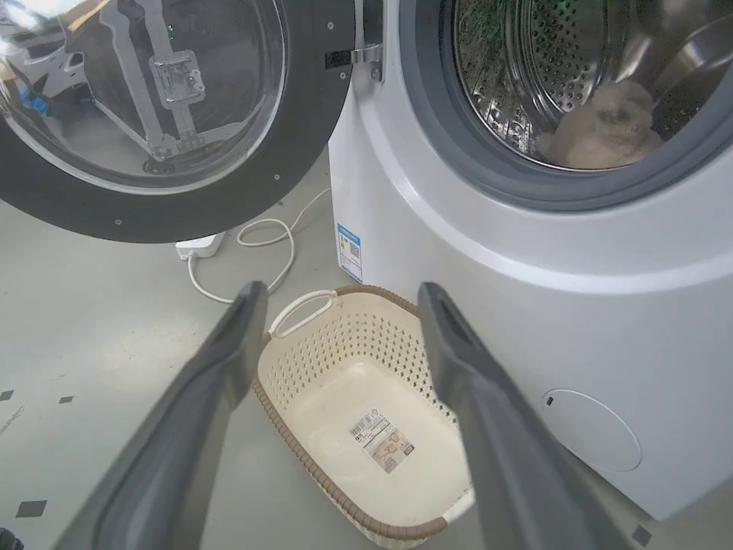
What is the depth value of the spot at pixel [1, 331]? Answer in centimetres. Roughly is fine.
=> 69 centimetres
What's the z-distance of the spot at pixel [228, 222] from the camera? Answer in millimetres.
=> 498 millimetres
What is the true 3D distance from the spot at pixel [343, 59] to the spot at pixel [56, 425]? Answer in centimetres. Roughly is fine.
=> 70 centimetres
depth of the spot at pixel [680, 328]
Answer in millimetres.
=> 329 millimetres
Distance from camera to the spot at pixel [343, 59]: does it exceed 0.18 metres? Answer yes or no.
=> yes
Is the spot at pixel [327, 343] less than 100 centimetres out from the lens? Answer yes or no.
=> yes
